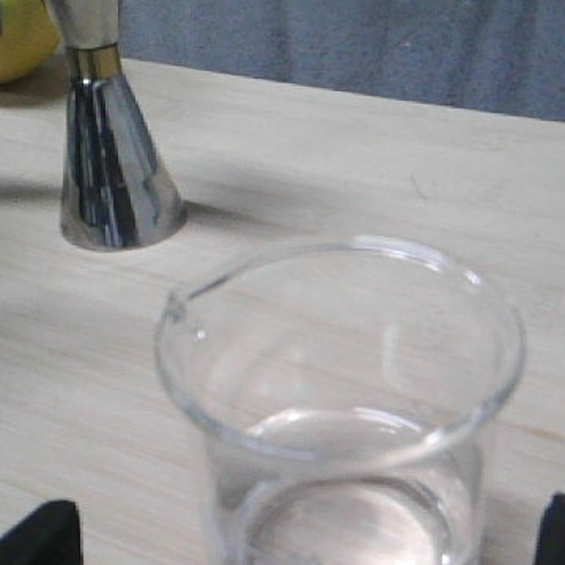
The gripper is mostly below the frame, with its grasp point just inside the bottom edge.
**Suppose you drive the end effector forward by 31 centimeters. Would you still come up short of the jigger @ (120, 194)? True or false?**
False.

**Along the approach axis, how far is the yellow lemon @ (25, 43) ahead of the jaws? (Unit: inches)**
Approximately 9.9 inches.

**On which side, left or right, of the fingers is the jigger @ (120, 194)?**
Left.

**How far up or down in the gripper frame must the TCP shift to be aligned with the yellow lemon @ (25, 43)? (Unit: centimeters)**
Up: 7.4 centimeters.

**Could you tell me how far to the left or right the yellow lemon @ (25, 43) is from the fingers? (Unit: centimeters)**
Left: 12.0 centimeters.

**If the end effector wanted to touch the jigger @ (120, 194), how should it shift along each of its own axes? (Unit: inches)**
Left: 2.3 inches, up: 1.2 inches and forward: 5.4 inches.

